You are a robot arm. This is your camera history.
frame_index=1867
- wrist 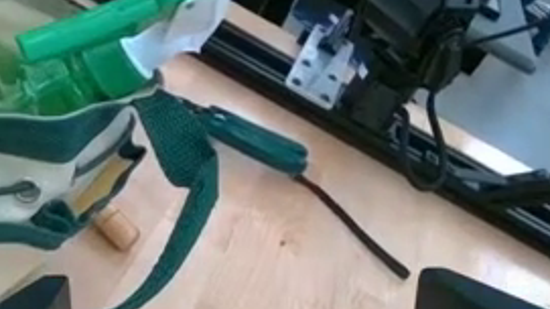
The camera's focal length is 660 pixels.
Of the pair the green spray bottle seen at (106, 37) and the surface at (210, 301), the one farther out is the surface at (210, 301).
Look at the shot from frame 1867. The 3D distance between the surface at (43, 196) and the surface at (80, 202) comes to 2.2 centimeters.
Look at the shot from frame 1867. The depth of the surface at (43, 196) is 22.2 centimeters.
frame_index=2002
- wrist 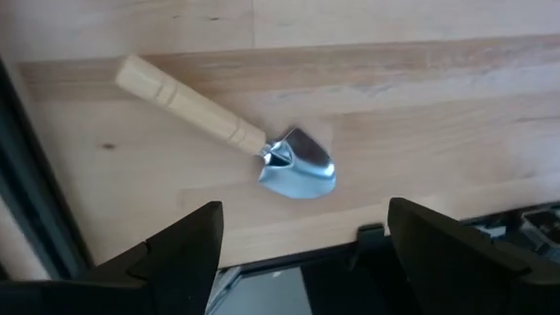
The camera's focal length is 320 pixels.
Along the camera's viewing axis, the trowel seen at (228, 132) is 18.8 centimeters out.
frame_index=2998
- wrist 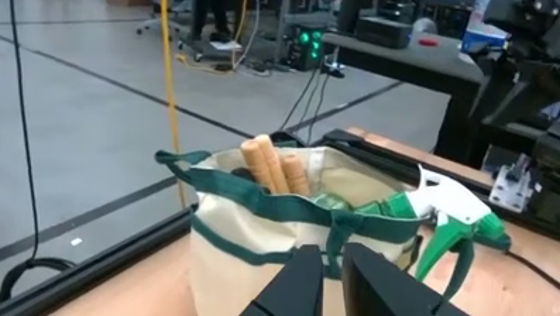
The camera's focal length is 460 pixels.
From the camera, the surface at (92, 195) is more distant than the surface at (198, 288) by 172.3 centimeters.
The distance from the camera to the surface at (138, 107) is 316.2 centimeters.
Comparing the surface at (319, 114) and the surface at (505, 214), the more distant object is the surface at (319, 114).
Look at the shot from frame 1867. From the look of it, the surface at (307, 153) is 54.4 centimeters from the camera.
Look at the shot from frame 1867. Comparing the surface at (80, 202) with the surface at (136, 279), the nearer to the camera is the surface at (80, 202).
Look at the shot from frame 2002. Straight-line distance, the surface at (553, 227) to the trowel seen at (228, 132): 34.5 centimeters.
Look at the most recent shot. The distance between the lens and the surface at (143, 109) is 314.4 centimeters.
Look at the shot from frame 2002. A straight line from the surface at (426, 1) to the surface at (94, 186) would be 23.7 centimeters long.
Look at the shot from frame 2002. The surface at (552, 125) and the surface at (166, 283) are 36.0 centimeters apart.
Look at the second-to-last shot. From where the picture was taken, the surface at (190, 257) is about 7.6 centimeters away.
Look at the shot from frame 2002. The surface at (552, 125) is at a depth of 29.0 centimeters.
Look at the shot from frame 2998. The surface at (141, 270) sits 45.1 centimeters from the camera.
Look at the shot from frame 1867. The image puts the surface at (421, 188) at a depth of 61.6 centimeters.
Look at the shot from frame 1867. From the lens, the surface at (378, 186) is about 59.3 centimeters away.
